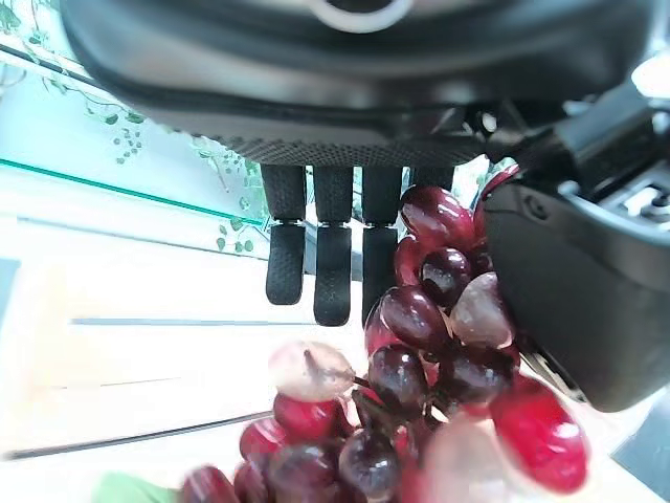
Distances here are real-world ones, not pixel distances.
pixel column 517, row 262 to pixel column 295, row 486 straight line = 0.07 m
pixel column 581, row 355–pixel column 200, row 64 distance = 0.09 m
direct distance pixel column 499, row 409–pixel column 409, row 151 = 0.06 m
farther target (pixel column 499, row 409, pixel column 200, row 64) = pixel column 499, row 409
